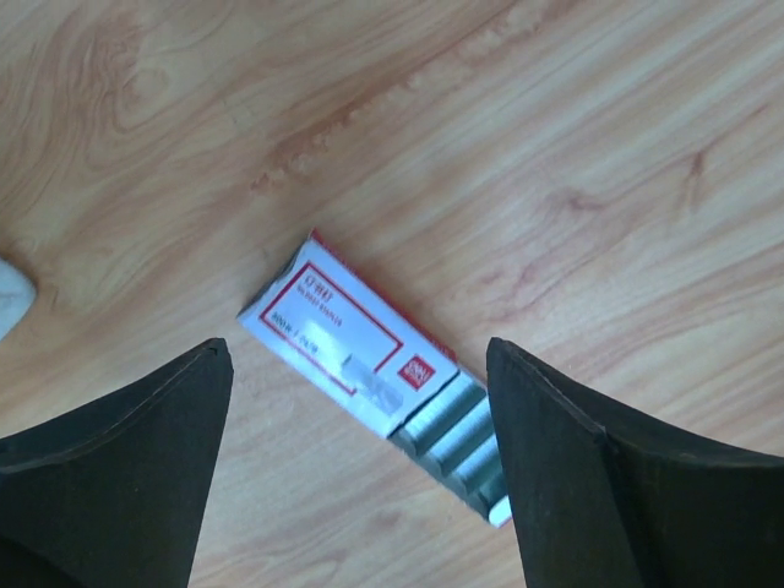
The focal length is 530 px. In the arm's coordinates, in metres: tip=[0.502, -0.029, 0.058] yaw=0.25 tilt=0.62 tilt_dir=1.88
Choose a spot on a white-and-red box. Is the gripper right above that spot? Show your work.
White-and-red box: pixel (341, 321)
Where the gripper would land: (345, 322)
Gap right in the image ~ -0.002 m
Gap up in the image ~ 0.000 m
Image right, in the arm's axes = (cos(yaw), sin(yaw)) = (cos(0.25), sin(0.25)) = (0.969, 0.247)
Image up, in the arm's axes = (-sin(yaw), cos(yaw)) = (-0.247, 0.969)
Move = gap right * image right + gap up * image up = -0.002 * (0.969, 0.247) + 0.000 * (-0.247, 0.969) = (-0.002, 0.000) m
Goal = tip + move = (0.502, -0.029) + (-0.002, 0.000) = (0.500, -0.029) m
Distance to move = sqrt((-0.002)**2 + 0.000**2) = 0.002 m
Lined up (within 0.02 m)? 0.002 < 0.02, so yes
